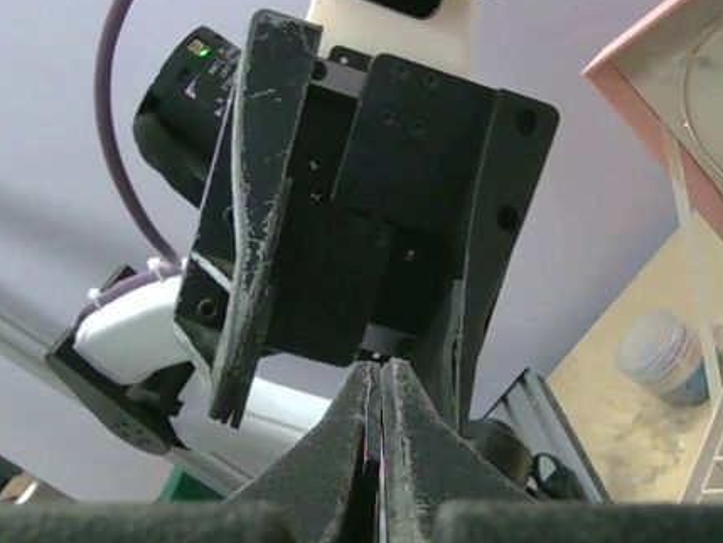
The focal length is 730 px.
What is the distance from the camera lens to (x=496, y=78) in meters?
0.722

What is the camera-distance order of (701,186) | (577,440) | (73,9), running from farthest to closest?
(73,9), (577,440), (701,186)

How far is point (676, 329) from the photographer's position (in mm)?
533

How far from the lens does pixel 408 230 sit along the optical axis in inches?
9.03

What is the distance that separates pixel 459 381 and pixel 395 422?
8.0 cm

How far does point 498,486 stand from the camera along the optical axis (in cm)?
8.1

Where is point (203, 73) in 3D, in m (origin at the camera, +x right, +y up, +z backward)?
(-0.064, 0.080, -0.301)

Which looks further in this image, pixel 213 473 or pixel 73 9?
pixel 213 473

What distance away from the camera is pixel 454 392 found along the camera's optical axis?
18.3 centimetres

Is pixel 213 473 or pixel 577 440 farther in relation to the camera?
pixel 213 473

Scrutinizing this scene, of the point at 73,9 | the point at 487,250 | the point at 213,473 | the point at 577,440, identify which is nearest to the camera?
the point at 487,250

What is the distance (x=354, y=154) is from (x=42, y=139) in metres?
0.615

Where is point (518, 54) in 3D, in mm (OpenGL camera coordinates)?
(153, 209, -712)

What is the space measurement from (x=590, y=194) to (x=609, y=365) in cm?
18.0

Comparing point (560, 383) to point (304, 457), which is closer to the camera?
point (304, 457)

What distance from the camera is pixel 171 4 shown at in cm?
70.5

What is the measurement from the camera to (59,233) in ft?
2.530

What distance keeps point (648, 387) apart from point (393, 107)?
40.9 cm

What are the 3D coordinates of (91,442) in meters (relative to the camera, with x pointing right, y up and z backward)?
(-0.350, -0.223, -0.956)

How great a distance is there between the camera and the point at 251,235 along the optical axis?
0.621 feet

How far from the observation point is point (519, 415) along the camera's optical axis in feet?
2.507

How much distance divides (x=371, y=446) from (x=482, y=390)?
2.452 ft

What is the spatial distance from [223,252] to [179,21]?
55.2cm
